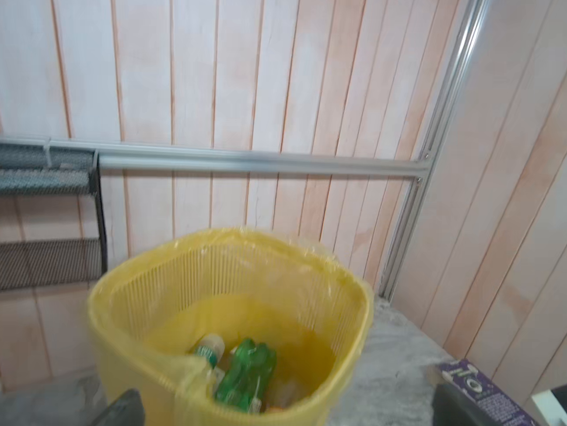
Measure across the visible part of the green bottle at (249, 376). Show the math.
Real size ~ 6.8 cm
Edges: (228, 368), (269, 384)
Size in pixels = sqrt((269 - 228)**2 + (384 - 368)**2) = 44 px
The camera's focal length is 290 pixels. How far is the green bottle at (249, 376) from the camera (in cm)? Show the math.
Distance from the camera = focal length * real size / size in pixels = 290 * 6.8 / 44 = 44.8 cm
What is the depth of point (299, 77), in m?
0.56
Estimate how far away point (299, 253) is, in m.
0.41
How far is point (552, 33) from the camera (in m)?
0.57
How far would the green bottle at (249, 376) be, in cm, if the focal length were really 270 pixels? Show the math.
Distance from the camera = focal length * real size / size in pixels = 270 * 6.8 / 44 = 41.7 cm
